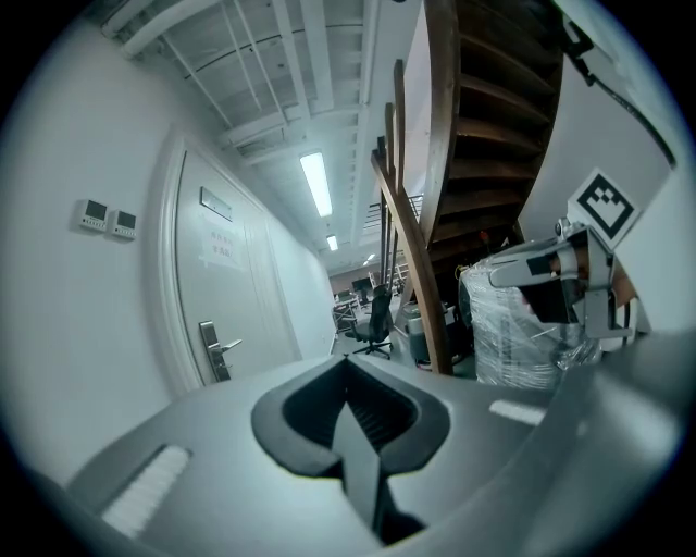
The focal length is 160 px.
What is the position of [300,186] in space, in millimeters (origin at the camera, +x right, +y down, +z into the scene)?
(-587, -1184, 1908)

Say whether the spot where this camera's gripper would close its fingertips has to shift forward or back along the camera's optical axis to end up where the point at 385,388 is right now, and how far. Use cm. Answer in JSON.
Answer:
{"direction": "back", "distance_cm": 4.1}

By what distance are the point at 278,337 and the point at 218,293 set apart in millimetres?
592

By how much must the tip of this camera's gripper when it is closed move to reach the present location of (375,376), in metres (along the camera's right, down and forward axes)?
(0.007, -0.003, -0.034)

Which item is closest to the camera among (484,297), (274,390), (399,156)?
(274,390)

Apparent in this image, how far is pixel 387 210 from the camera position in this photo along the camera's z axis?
164.9 centimetres

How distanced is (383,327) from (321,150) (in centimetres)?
207.4

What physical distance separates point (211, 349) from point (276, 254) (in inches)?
45.90

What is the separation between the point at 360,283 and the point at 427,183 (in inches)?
107.31

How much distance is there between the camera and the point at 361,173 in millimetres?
1678

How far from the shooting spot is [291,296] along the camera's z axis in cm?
164.5

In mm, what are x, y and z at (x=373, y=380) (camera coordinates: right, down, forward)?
(14, 53, 77)

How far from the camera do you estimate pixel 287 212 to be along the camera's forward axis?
2350 millimetres

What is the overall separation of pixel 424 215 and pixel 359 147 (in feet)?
3.28

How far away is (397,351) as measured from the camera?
218.4cm

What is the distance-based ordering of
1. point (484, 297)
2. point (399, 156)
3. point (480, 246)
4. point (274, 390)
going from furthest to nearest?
point (480, 246)
point (399, 156)
point (484, 297)
point (274, 390)

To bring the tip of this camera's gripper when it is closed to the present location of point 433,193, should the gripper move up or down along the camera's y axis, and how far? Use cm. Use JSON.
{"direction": "up", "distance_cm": 62.1}

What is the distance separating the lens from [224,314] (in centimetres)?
65.5

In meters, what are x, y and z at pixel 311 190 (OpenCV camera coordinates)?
(-0.363, -0.914, 1.572)

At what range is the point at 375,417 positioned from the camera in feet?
0.24

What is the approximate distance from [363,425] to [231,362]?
2.553 ft

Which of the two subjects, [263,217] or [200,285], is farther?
[263,217]

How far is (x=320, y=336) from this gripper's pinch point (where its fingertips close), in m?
2.38

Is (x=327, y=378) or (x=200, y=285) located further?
(x=200, y=285)

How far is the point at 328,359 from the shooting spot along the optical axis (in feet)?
0.32

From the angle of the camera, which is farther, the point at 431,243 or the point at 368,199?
the point at 368,199

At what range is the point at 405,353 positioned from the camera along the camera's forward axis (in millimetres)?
2094
